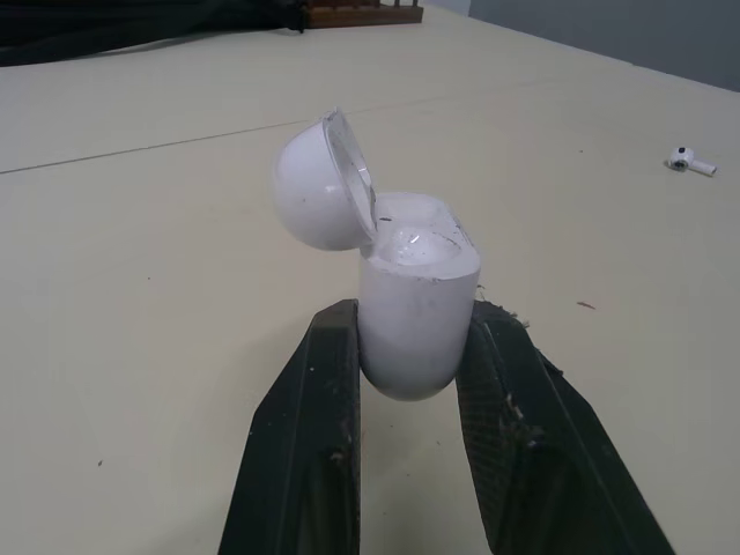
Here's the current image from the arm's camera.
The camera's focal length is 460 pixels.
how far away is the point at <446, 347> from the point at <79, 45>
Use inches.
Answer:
About 18.3 in.
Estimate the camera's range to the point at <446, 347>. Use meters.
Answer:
That's 0.078 m.
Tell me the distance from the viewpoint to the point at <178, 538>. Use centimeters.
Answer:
About 10.8 cm.
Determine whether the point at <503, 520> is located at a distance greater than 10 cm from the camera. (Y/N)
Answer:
N
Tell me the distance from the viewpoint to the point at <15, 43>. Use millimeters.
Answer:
It's 379 mm away.
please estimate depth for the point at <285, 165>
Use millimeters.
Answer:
The depth is 73 mm.
